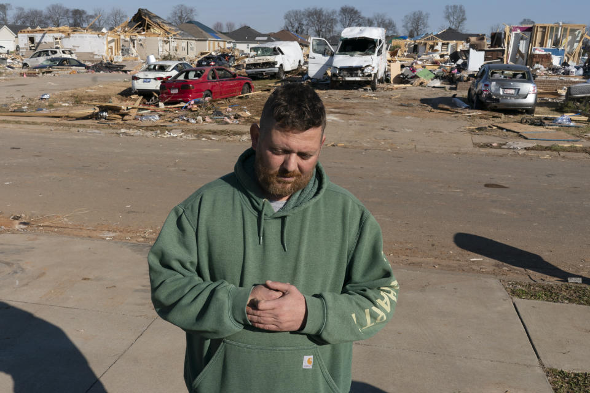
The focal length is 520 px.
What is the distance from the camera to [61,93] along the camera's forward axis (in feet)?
75.5

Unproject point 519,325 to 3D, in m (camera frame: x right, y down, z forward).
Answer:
(1.79, 1.03, 4.14)

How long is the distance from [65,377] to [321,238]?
2.43 m

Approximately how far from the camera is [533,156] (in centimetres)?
1210

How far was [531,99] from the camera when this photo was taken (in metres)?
16.7

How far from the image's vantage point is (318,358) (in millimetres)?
1856

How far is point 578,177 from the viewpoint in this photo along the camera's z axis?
390 inches

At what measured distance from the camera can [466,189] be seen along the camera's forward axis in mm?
8750

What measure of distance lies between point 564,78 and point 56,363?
28.1 meters

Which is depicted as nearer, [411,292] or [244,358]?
[244,358]

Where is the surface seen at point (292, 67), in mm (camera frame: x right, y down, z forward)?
(-133, -7963, 32125)

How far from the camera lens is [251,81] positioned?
71.2ft

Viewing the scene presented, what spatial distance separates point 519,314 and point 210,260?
11.1ft

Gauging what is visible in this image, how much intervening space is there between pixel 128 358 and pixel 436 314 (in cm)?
244

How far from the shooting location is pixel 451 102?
824 inches

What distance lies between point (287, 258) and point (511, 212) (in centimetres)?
649

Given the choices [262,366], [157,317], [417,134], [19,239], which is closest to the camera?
[262,366]

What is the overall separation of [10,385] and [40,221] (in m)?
3.96

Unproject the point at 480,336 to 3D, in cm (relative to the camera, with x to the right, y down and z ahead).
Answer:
(142, 107, 398)

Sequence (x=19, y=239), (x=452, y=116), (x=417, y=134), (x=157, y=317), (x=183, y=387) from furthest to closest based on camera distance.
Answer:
1. (x=452, y=116)
2. (x=417, y=134)
3. (x=19, y=239)
4. (x=157, y=317)
5. (x=183, y=387)

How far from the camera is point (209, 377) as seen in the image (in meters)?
1.86

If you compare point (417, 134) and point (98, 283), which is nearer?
point (98, 283)

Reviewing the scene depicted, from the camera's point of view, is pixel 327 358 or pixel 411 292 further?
pixel 411 292
